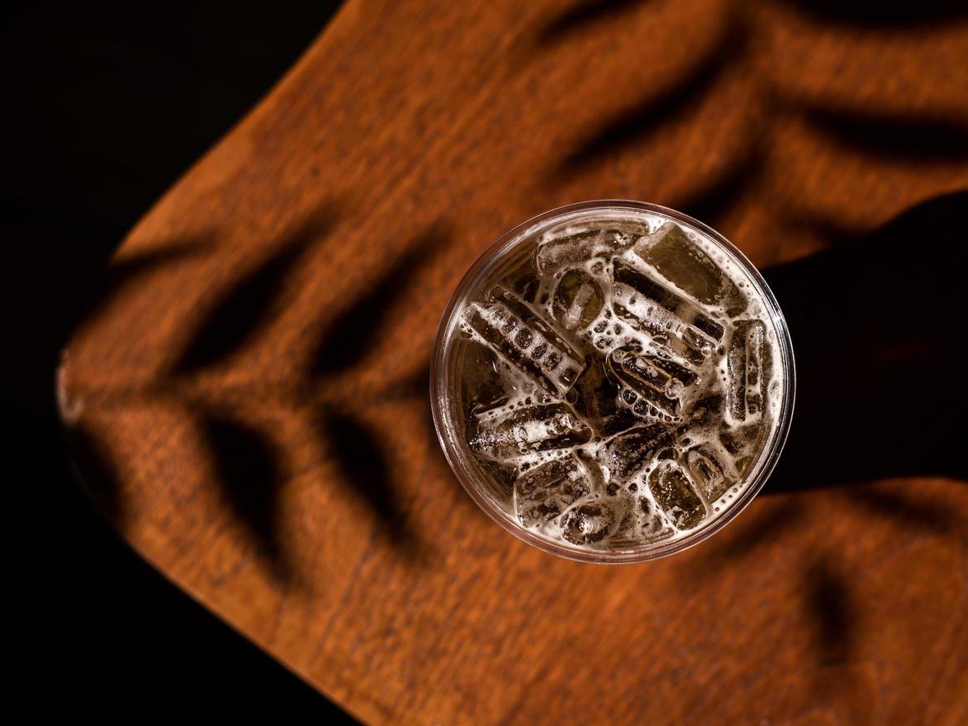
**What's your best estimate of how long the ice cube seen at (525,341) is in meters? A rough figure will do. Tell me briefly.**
The longest visible dimension of the ice cube seen at (525,341) is 0.03 metres.

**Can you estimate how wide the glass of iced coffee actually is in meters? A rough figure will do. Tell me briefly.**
The span of the glass of iced coffee from edge to edge is 0.09 metres.

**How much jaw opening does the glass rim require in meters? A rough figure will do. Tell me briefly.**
For the glass rim, the width is 0.09 metres.

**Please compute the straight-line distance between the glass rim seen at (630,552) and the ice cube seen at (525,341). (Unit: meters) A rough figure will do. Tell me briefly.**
Straight-line distance, the glass rim seen at (630,552) to the ice cube seen at (525,341): 0.06 metres.

